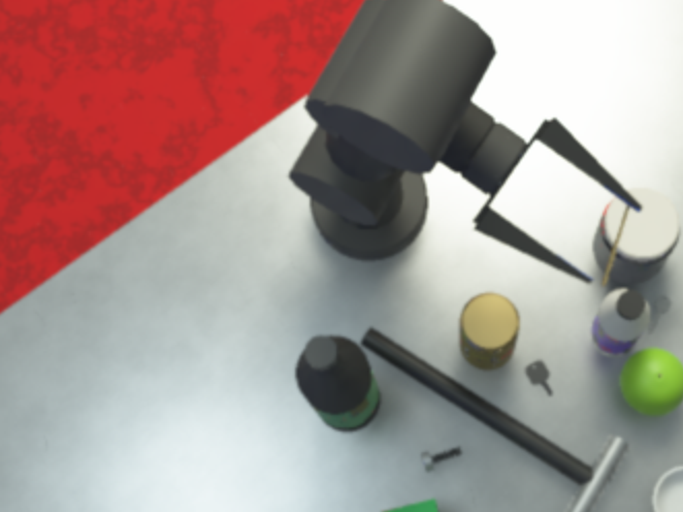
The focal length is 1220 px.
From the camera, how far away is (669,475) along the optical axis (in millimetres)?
1362

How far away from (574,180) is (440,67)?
53.4 cm

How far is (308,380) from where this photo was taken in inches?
48.20

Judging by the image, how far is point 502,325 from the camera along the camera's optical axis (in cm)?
131.6

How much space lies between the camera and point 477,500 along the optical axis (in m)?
1.39

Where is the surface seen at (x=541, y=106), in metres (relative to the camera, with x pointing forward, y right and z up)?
(1.506, 0.250, 0.186)

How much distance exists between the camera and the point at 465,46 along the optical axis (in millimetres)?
997

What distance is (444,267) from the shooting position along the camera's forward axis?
1464mm

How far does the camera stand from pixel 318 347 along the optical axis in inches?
45.11

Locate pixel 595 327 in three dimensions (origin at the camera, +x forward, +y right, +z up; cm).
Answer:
(137.2, 28.7, -8.0)

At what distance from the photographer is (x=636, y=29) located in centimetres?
152.1

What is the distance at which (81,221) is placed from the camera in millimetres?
2310

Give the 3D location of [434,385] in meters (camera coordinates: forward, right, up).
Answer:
(1.406, 0.107, -0.147)
